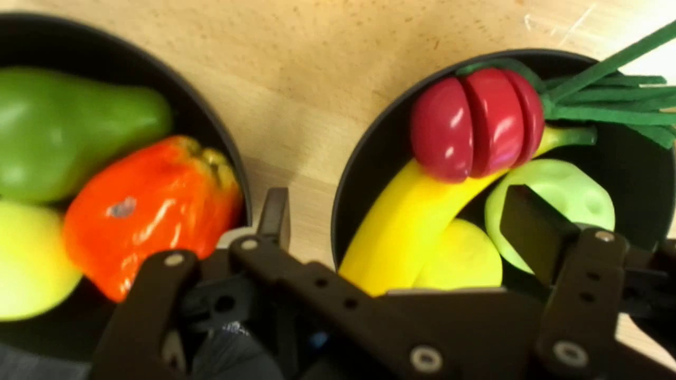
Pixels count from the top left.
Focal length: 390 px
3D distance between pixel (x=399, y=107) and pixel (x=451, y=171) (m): 0.040
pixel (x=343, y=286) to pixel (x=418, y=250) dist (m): 0.120
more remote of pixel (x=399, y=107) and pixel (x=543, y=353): pixel (x=399, y=107)
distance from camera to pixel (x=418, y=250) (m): 0.200
